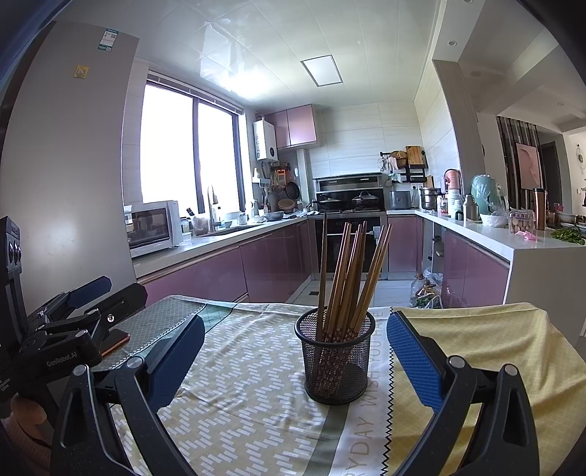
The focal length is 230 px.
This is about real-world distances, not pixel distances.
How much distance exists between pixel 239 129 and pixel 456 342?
111.69 inches

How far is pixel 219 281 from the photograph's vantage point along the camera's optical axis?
3.779 ft

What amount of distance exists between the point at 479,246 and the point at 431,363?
0.908m

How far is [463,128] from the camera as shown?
3.987ft

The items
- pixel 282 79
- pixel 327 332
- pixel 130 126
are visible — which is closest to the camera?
pixel 327 332

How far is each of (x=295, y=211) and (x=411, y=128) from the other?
1.980m

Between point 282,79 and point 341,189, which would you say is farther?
point 341,189

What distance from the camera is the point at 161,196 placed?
4.876 feet

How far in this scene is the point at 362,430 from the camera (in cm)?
17.2

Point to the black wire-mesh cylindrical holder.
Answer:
(335, 361)

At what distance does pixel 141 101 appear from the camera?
1020mm

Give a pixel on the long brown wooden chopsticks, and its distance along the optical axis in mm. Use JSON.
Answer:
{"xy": [348, 278], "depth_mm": 273}

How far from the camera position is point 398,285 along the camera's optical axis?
87.82 inches

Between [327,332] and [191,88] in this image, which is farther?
[191,88]

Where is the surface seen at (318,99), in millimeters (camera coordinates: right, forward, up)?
(313, 2356, 1950)

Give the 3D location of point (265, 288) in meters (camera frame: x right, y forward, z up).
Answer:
(-0.210, 1.648, -0.260)

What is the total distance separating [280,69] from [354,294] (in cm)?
223.9

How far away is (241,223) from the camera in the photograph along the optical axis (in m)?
2.205

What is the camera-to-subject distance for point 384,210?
7.999 feet
